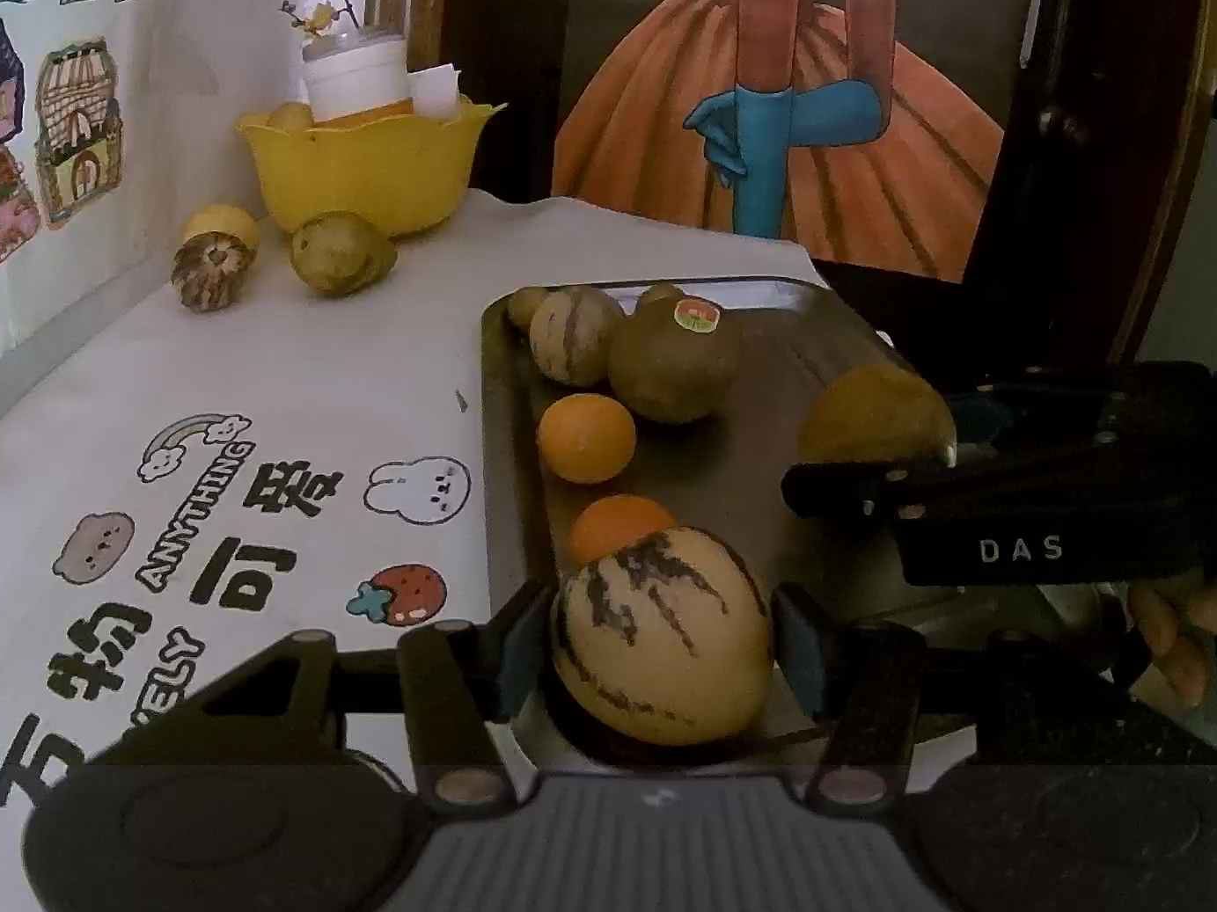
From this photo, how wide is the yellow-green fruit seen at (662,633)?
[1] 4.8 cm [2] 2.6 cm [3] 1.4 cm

1

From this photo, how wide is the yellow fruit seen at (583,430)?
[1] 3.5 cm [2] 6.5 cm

1

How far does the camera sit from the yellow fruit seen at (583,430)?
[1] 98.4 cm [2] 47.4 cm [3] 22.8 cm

3

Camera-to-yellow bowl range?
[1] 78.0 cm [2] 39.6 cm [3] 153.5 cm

2

